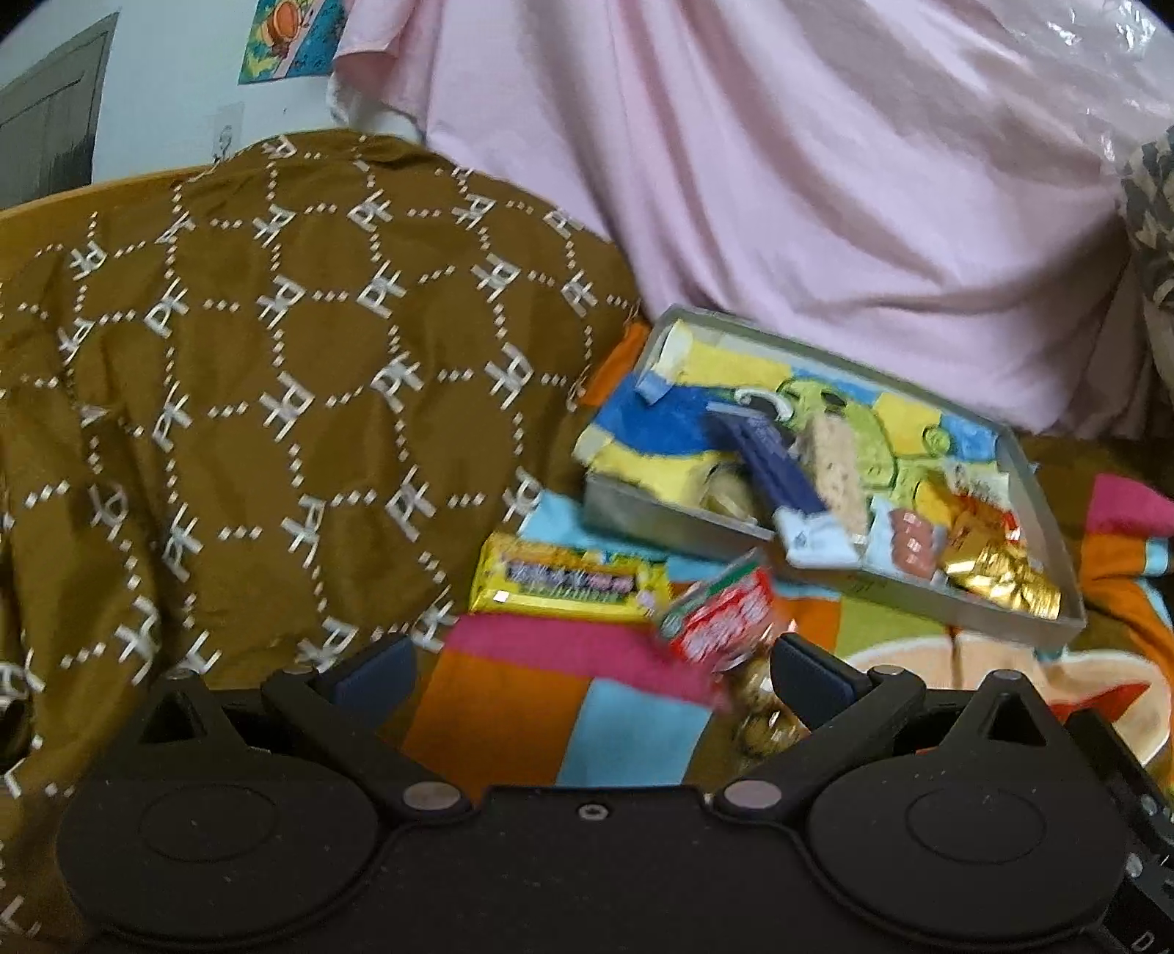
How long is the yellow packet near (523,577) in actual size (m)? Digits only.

0.108

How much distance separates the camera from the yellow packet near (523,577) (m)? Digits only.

0.290

